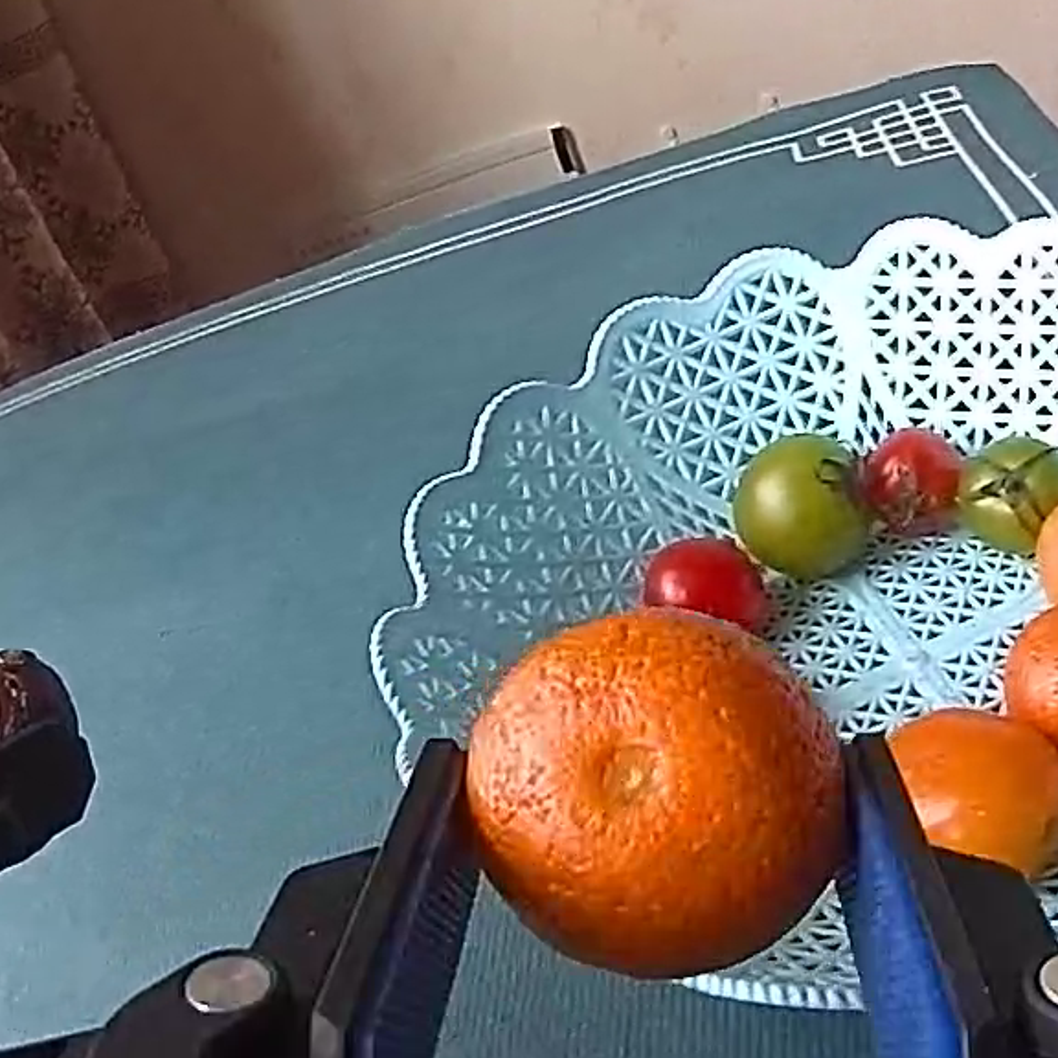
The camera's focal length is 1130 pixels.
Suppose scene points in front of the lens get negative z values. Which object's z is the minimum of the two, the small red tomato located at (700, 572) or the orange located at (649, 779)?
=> the small red tomato
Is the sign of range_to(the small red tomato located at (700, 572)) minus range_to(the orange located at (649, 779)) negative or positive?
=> positive
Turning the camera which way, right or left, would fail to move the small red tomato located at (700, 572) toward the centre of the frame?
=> left
